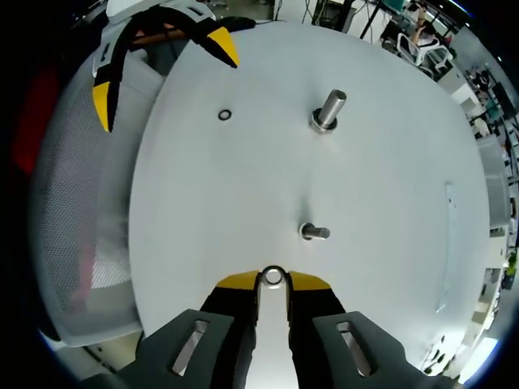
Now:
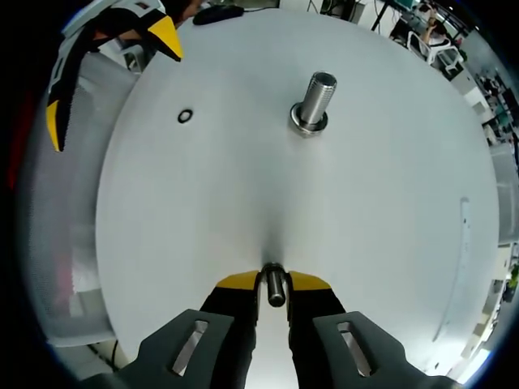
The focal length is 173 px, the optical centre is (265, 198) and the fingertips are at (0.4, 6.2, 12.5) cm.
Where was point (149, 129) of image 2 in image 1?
[190, 124]
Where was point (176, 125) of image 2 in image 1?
[217, 122]
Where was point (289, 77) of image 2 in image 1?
[305, 87]
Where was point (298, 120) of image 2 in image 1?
[316, 121]
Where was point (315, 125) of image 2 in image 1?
[328, 125]
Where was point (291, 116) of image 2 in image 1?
[311, 117]
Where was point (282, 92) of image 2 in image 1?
[301, 99]
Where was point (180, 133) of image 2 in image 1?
[222, 128]
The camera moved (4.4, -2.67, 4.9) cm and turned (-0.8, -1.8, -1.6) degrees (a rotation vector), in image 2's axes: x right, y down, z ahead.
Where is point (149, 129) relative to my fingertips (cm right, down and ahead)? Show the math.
Match in image 1: (190, 124)
Lens distortion: too large to triangulate
Estimated depth ≈ 16.0 cm
Right of the camera ≈ -13.8 cm
Down from the camera ≈ -8.2 cm
Offset = (right, down, depth) − fingertips = (-13.8, -8.2, 16.0) − (0.4, 6.2, 12.5) = (-14.2, -14.4, 3.5) cm
Between the fingers? no
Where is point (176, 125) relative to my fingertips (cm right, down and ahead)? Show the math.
Match in image 1: (217, 122)
Lens distortion: too large to triangulate
Estimated depth ≈ 15.9 cm
Right of the camera ≈ -9.8 cm
Down from the camera ≈ -8.0 cm
Offset = (right, down, depth) − fingertips = (-9.8, -8.0, 15.9) − (0.4, 6.2, 12.5) = (-10.2, -14.2, 3.4) cm
Between the fingers? no
